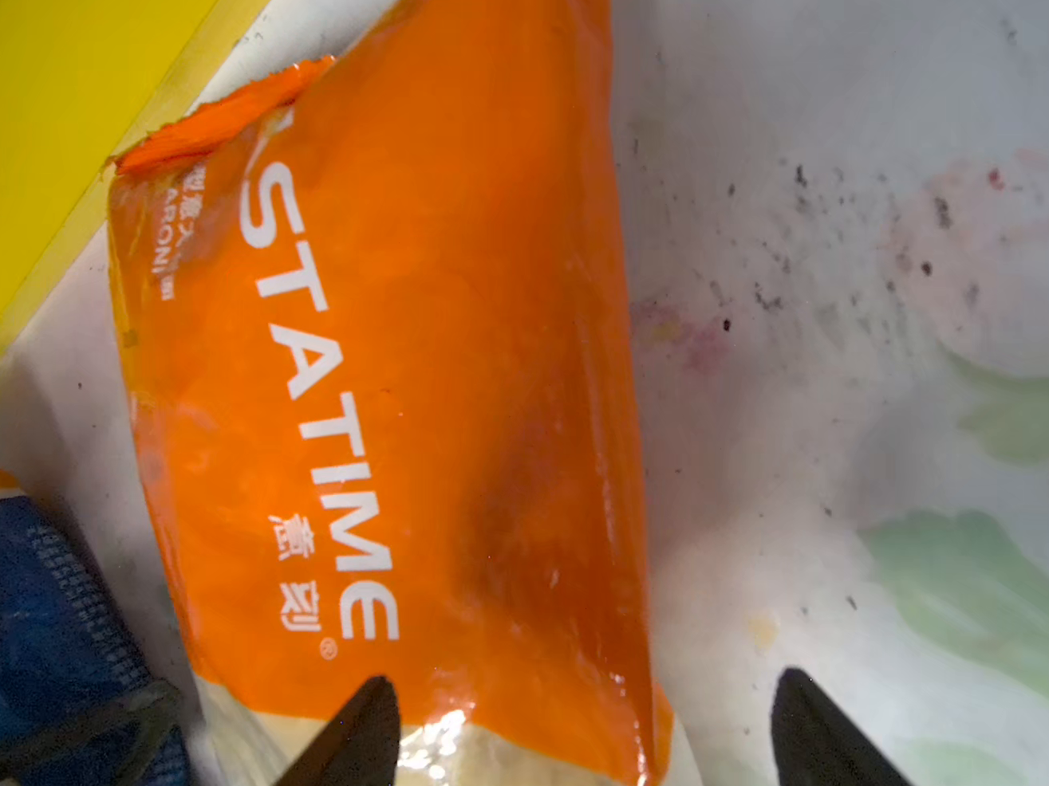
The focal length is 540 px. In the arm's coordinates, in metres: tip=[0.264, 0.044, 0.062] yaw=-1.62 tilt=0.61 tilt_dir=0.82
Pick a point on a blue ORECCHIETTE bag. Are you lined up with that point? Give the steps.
Blue ORECCHIETTE bag: pixel (5, 596)
Spot straight below the gripper: (591, 674)
Gap right in the picture ~ -0.286 m
Gap up in the picture ~ -0.044 m (as if seen from straight overhead; perspective puts the point's pixel above the landing spot)
Picture right, in the arm's axes = (cos(yaw), sin(yaw)) = (cos(-1.62), sin(-1.62)) = (-0.049, -0.999)
Picture up, in the arm's axes = (-sin(yaw), cos(yaw)) = (0.999, -0.049)
Move = gap right * picture right + gap up * picture up = -0.286 * (-0.049, -0.999) + (-0.044) * (0.999, -0.049) = (-0.030, 0.288) m
Target = tip + move = (0.264, 0.044) + (-0.030, 0.288) = (0.234, 0.332) m
Distance to move = sqrt((-0.030)**2 + 0.288**2) = 0.290 m
Lined up (within 0.02 m)? 0.290 >= 0.02, so no
